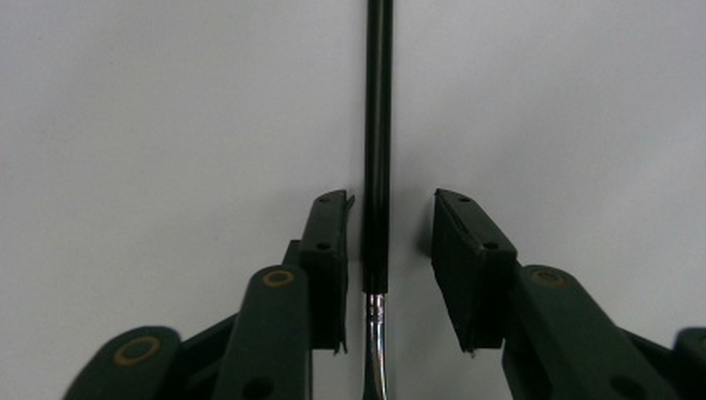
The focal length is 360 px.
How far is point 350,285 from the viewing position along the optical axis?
0.100m

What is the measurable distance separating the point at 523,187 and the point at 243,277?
0.090m

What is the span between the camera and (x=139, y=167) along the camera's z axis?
0.362ft

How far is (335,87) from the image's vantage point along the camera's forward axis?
0.108 m

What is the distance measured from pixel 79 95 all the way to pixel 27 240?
0.158ft

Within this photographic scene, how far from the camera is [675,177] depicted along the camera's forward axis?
108mm

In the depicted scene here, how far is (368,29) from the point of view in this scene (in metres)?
0.105

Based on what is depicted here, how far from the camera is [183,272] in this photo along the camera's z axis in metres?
0.112

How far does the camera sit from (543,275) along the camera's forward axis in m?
0.064

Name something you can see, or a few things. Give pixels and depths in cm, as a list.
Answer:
- black pen (378, 125): 10.6 cm

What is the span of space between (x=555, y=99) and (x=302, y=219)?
84 millimetres

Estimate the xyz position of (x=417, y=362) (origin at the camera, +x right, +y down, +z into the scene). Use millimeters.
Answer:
(20, 51, 112)

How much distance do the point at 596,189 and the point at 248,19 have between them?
0.116 metres

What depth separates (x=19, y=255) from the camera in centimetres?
11.2

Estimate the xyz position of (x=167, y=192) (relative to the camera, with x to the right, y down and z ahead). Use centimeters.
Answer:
(-5.7, -0.2, 11.1)
